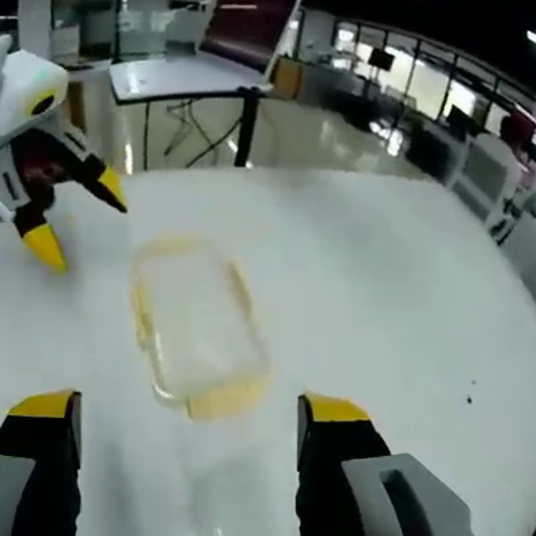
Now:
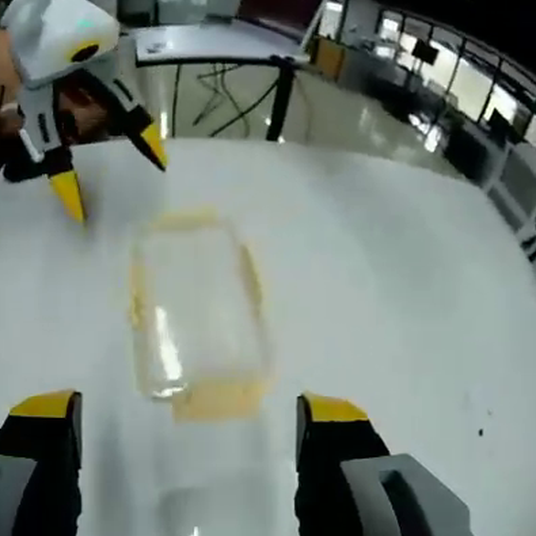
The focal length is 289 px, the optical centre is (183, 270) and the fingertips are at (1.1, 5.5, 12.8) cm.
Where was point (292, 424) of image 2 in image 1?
[294, 421]
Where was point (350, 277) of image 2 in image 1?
[328, 282]
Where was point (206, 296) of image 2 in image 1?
[202, 308]
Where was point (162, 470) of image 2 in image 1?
[170, 468]
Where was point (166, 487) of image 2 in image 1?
[174, 484]
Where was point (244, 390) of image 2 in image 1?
[247, 387]
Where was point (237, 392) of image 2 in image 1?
[240, 390]
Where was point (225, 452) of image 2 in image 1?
[231, 446]
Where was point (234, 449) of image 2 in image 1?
[239, 443]
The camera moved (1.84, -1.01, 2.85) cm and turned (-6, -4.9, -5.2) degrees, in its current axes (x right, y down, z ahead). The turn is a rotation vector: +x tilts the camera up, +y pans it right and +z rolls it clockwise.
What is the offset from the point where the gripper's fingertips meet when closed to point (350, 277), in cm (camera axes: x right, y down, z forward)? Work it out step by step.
In image 1: (328, 282)
Lens distortion: too large to triangulate
Estimated depth ≈ 26.6 cm
Right of the camera ≈ 17.5 cm
Down from the camera ≈ 0.8 cm
From the fingertips = (right, down, depth) − fingertips = (17.5, 0.8, 26.6) − (1.1, 5.5, 12.8) = (16.4, -4.7, 13.8) cm
Between the fingers? no
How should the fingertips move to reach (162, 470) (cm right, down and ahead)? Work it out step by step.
In image 1: (170, 468)
Lens distortion: large, but it has little effect on this depth
With the camera's turn undone = (170, 468) rotated by (6, 4.9, 5.2) degrees = (179, 425)
Parallax in y = 425 − 470 = -45 px
Pixels from centre = 425 − 270 = 155 px
Depth = (focal length × move down − pixels from centre × move ahead) ÷ parallax = (289 × (-1.01) − 155 × 2.85) ÷ (-45) = (-291.89 − 441.75) ÷ (-45) = -733.64 ÷ (-45) = 16.3 cm
Right of the camera ≈ -1.5 cm
Down from the camera ≈ 13.7 cm
From the fingertips = (right, down, depth) − fingertips = (-1.5, 13.7, 16.3) − (1.1, 5.5, 12.8) = (-2.6, 8.2, 3.5) cm
Between the fingers? no
